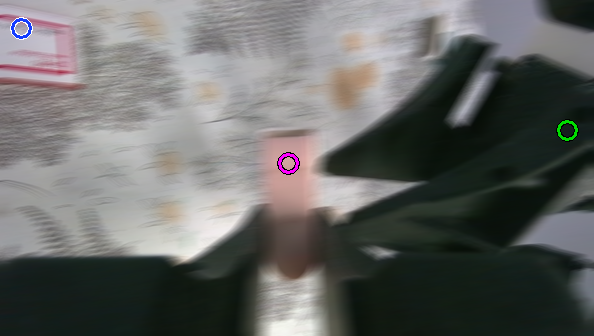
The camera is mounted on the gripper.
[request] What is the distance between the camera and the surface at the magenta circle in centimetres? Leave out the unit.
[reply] 13.0
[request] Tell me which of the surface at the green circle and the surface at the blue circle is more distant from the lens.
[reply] surface at the blue circle
